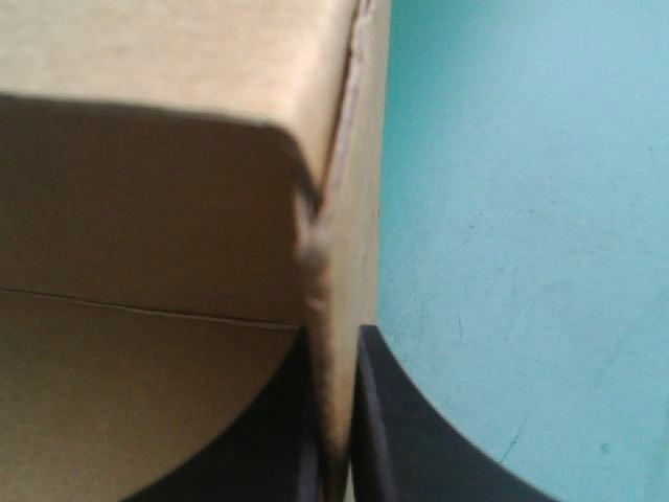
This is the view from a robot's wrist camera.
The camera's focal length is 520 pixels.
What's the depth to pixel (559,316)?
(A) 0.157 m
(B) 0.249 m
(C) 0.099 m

(B)

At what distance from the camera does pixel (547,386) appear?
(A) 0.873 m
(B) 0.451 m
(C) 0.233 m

(C)

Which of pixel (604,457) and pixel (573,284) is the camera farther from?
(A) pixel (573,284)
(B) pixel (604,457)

(A)

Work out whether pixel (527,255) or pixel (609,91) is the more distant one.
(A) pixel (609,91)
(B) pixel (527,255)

(A)

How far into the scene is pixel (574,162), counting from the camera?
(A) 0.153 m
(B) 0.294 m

(B)

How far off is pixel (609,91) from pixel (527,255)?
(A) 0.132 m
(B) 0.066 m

(A)

